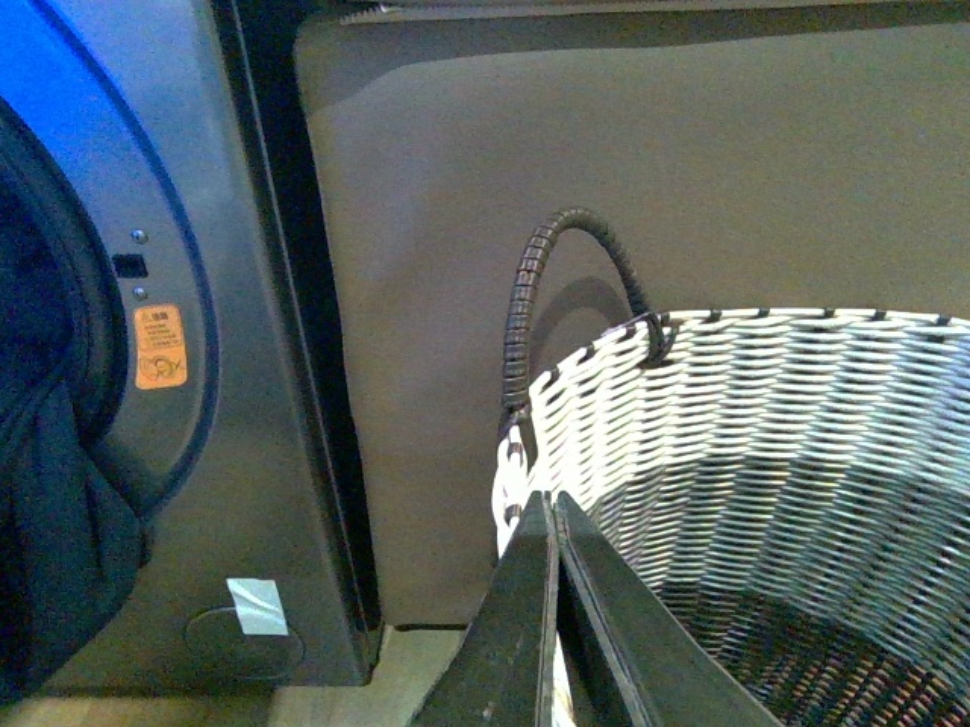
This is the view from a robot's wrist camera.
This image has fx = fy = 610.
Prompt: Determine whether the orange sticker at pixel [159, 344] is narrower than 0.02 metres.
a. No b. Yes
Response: a

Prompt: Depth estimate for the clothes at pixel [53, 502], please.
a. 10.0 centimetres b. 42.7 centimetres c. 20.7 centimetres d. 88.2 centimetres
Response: b

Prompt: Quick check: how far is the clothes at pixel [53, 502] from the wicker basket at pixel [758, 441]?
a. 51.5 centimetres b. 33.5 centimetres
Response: a

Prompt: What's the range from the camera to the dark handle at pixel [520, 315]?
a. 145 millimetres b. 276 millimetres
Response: b

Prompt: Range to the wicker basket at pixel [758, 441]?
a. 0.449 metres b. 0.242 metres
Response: a

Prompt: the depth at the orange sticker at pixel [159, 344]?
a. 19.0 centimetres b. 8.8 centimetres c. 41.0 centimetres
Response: c

